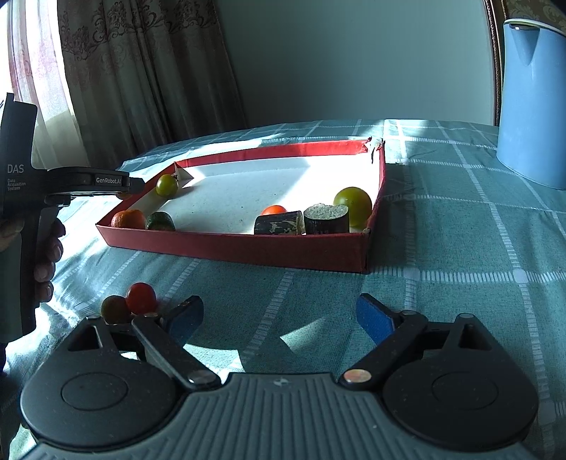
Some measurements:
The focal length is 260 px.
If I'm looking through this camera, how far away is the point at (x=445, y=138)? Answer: roughly 376 millimetres
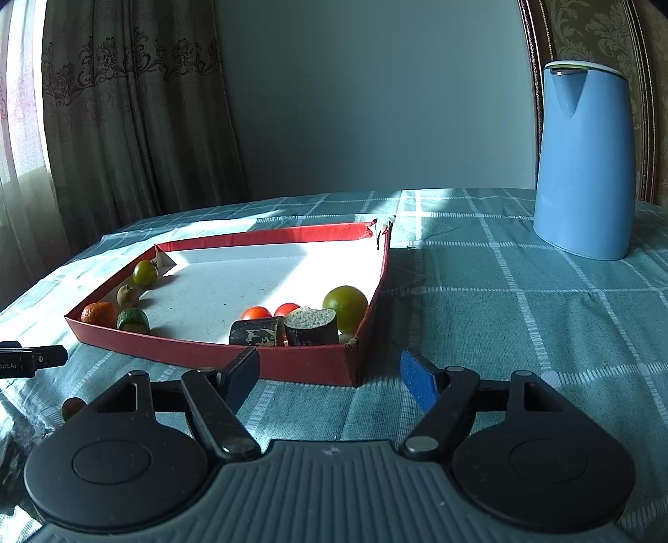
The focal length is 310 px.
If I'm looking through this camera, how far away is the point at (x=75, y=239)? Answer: roughly 779 millimetres
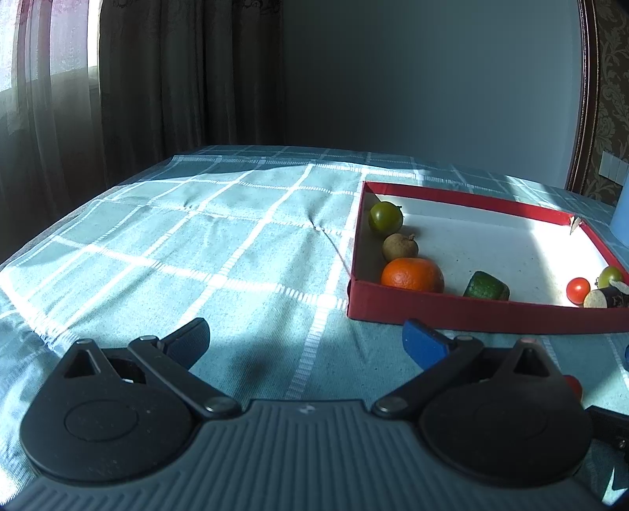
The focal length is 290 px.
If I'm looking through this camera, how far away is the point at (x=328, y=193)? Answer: roughly 379 millimetres
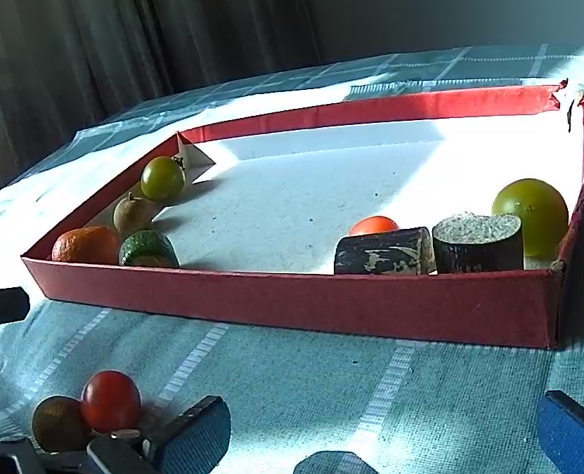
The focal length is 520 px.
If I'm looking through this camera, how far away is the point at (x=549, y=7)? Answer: roughly 936 millimetres
